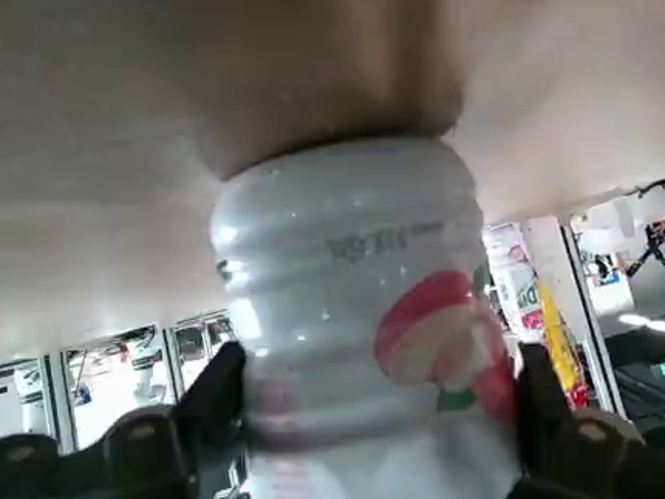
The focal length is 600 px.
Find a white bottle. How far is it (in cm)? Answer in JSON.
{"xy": [379, 400], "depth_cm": 11.6}
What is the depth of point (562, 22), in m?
0.092
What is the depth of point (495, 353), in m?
0.127
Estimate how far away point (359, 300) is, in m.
0.118
